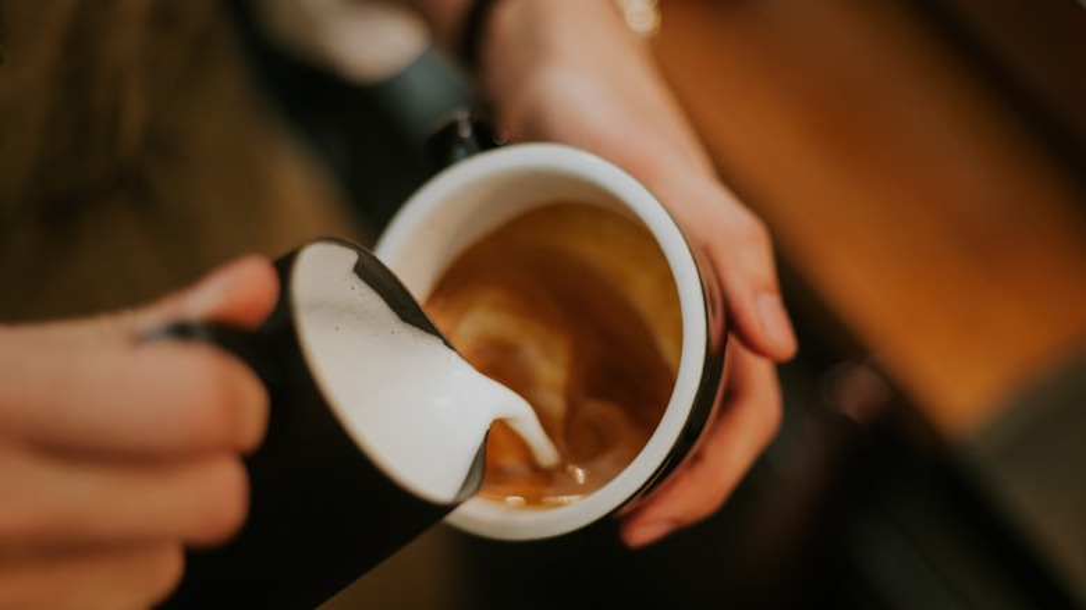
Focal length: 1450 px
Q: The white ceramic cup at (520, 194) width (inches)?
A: 3.4
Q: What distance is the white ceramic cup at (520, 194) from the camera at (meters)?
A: 0.354
